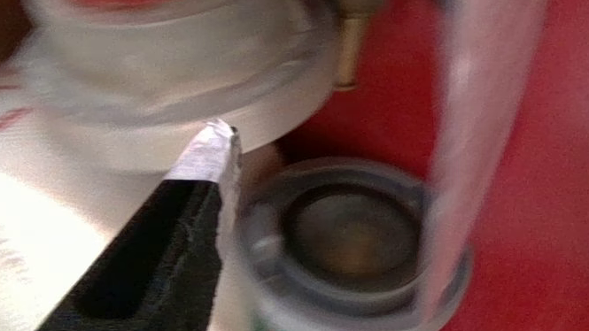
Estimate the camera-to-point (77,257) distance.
25.1 centimetres
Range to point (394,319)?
23.8 centimetres
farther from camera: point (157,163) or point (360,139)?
point (360,139)
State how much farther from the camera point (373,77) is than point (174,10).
10.5 centimetres
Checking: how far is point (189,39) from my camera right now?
17.7 centimetres
